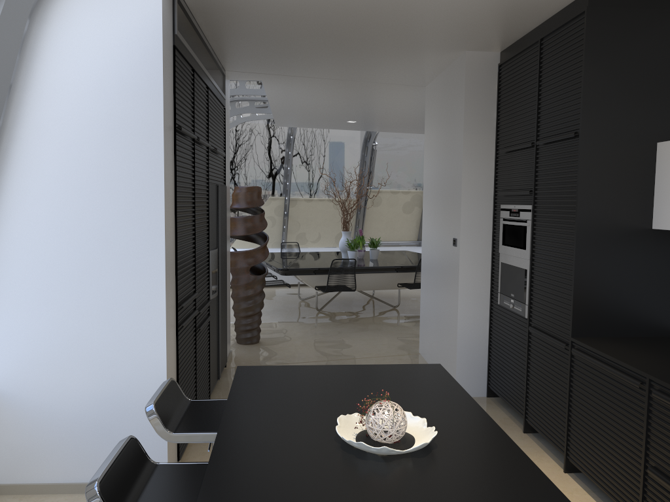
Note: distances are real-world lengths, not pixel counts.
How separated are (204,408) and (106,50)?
1952 mm

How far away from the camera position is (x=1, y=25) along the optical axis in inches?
117

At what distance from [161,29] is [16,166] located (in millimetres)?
1071

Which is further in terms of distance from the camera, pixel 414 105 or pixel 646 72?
pixel 414 105

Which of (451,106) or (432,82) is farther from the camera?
(432,82)

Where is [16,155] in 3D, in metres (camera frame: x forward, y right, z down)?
(3.11, -1.71, -0.51)

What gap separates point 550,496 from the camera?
1.60m

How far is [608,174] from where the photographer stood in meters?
3.45

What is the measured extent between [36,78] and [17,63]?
11cm

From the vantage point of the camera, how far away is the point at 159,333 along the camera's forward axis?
3.23 meters

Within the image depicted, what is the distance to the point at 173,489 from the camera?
6.02 ft

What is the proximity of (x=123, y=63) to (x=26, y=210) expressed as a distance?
95cm

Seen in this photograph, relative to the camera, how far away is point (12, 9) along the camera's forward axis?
2.96 metres

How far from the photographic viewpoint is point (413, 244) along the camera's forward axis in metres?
12.4

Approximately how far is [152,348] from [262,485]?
180 centimetres

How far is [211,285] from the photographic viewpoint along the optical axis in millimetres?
4740

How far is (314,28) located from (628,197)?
7.88 feet

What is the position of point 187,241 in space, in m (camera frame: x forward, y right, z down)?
(3.82, -0.97, -0.06)

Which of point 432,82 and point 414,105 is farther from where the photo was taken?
point 414,105

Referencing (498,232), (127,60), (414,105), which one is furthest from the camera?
(414,105)

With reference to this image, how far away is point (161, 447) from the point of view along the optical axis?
3.29 metres

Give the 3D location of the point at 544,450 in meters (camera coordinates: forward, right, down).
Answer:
(3.92, 1.42, 1.35)

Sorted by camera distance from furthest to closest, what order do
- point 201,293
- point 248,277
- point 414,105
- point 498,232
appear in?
point 414,105, point 248,277, point 498,232, point 201,293
